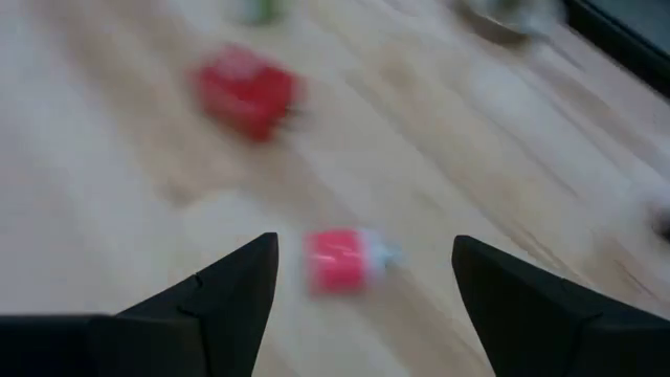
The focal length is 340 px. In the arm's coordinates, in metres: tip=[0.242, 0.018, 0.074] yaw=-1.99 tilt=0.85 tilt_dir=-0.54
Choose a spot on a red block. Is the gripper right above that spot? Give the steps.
Red block: at (245, 88)
Where the gripper would land: (330, 299)
Offset right in the image ~ -0.059 m
Offset up in the image ~ 0.120 m
Image right, in the arm's axes = (cos(yaw), sin(yaw)) = (cos(-1.99), sin(-1.99)) = (-0.407, -0.913)
Image up, in the arm's axes = (-sin(yaw), cos(yaw)) = (0.913, -0.407)
Move = offset right * image right + offset up * image up = -0.059 * (-0.407, -0.913) + 0.120 * (0.913, -0.407) = (0.134, 0.005) m
Target = tip + move = (0.242, 0.018) + (0.134, 0.005) = (0.376, 0.023) m
Distance to move = sqrt(0.134**2 + 0.005**2) = 0.134 m
Lined up (within 0.02 m)? 0.134 >= 0.02, so no
